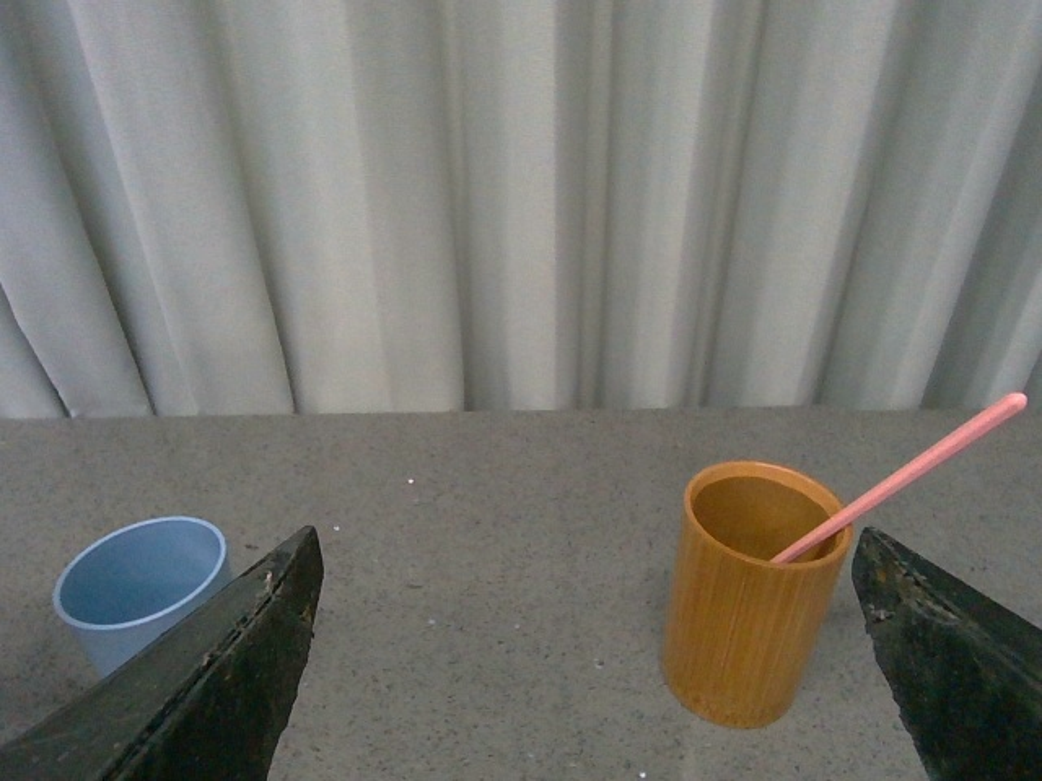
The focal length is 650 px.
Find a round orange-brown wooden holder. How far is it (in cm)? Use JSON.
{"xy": [749, 627], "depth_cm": 32.5}
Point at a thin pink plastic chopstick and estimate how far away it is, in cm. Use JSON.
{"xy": [904, 475], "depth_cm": 30.0}
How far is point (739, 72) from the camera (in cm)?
55.4
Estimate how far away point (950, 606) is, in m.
0.080
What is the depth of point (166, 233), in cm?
54.1
